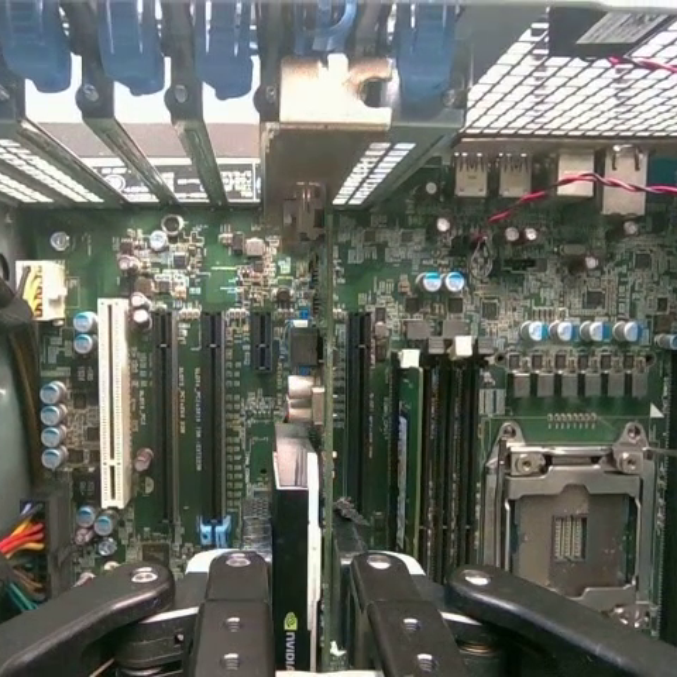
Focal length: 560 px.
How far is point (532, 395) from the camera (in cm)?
23.8
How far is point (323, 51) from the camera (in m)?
0.12
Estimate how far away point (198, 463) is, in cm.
23.9
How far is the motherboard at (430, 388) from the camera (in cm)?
24.4
